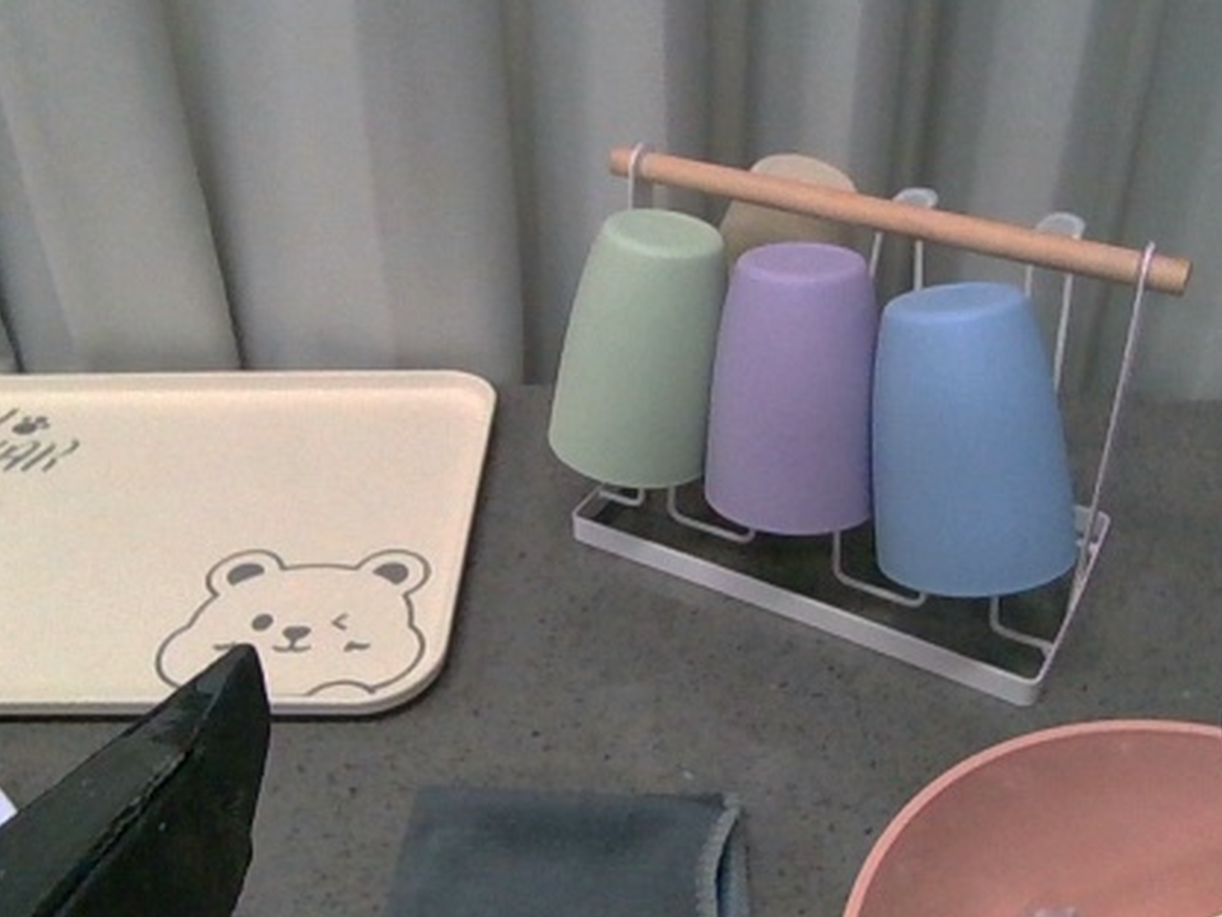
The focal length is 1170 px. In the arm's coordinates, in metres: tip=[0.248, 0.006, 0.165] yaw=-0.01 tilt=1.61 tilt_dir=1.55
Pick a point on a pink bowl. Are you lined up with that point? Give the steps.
Pink bowl: pixel (953, 856)
Going straight down, the gripper lands: below the picture
Offset right in the picture ≈ 0.077 m
Offset up in the picture ≈ 0.150 m
Picture right, in the arm's axes = (cos(yaw), sin(yaw)) = (cos(-0.01), sin(-0.01)) = (1.000, -0.010)
Picture up, in the arm's axes = (-sin(yaw), cos(yaw)) = (0.010, 1.000)
Move = offset right · picture right + offset up · picture up = 0.077 · (1.000, -0.010) + 0.150 · (0.010, 1.000) = (0.079, 0.149) m
Goal = tip + move = (0.248, 0.006) + (0.079, 0.149) = (0.327, 0.155) m
Length of the move = √(0.079² + 0.149²) = 0.169 m
Lined up (within 0.02 m)? 0.169 ≥ 0.02, so no
